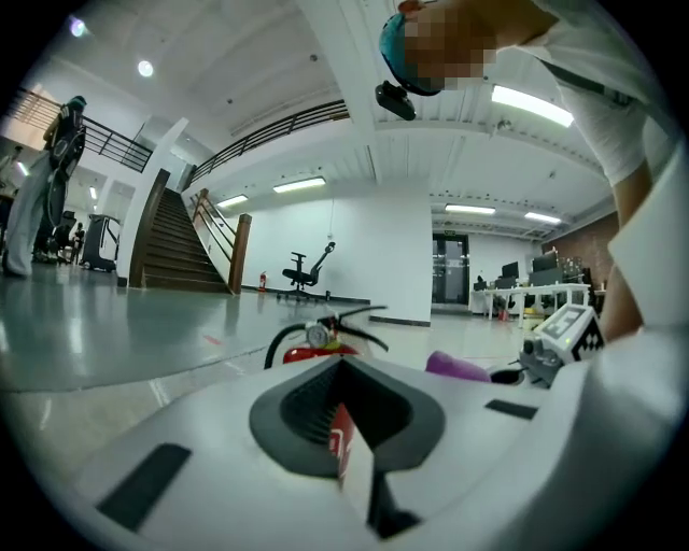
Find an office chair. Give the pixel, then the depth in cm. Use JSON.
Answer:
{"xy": [297, 273], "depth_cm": 248.2}

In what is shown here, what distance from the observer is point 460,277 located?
4.439 metres

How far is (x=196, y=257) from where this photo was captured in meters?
2.115

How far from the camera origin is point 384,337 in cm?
176.2

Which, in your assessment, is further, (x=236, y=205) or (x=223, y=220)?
(x=236, y=205)

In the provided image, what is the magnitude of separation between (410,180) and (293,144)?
2245 mm

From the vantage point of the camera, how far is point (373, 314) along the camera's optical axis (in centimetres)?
274.4

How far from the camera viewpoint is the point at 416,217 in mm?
2701

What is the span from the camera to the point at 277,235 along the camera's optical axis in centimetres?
357.7

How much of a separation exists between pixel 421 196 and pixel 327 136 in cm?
194.4

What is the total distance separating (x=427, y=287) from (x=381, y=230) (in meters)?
1.293

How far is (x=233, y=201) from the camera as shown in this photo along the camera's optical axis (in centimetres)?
349.0

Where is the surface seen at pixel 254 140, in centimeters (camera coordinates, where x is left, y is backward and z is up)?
(198.0, -273.9, 303.0)

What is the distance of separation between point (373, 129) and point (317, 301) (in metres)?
2.654

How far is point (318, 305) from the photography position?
2.220 m

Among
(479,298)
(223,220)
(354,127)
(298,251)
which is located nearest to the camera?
(354,127)

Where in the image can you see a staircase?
(178, 242)

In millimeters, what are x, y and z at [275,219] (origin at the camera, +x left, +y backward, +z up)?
(1657, -3671, 1378)

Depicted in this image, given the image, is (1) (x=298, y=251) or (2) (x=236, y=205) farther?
(2) (x=236, y=205)
